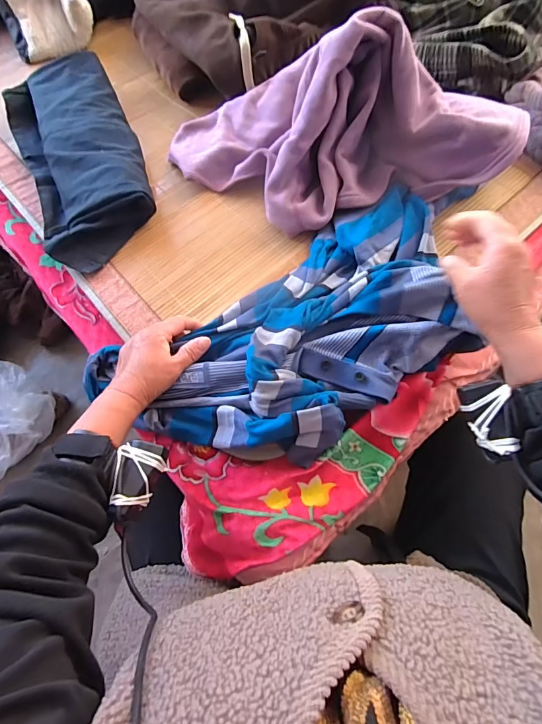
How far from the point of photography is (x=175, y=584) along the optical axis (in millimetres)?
446

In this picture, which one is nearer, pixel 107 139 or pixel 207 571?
pixel 207 571

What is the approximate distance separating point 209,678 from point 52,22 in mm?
1074

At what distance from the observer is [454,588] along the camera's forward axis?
0.286m

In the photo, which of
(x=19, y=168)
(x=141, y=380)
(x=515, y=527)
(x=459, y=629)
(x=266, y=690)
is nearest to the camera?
(x=266, y=690)

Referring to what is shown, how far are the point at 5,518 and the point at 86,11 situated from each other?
0.932m

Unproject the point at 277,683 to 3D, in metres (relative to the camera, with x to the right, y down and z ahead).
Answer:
(0.004, 0.167, 0.208)

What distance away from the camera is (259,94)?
1.993 ft

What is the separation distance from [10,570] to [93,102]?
0.684m

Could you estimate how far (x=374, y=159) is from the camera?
0.572 metres

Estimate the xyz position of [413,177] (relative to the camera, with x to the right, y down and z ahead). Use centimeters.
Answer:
(18.8, -24.2, 53.0)

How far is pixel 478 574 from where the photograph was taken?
44.5cm

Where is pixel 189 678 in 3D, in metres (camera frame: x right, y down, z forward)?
(-0.045, 0.176, 0.224)

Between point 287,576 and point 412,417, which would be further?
point 412,417

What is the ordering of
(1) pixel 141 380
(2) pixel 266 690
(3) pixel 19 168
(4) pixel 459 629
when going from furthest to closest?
(3) pixel 19 168
(1) pixel 141 380
(4) pixel 459 629
(2) pixel 266 690

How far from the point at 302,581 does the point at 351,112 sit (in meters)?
0.541

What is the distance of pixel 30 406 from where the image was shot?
92.0 cm

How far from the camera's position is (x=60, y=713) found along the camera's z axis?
0.213m

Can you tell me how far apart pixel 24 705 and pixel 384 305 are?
41.8 cm

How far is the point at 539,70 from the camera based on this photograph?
587 mm

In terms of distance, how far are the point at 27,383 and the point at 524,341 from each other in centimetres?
102.2

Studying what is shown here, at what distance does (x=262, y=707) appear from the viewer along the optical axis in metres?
0.197

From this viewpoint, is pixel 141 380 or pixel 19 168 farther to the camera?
pixel 19 168
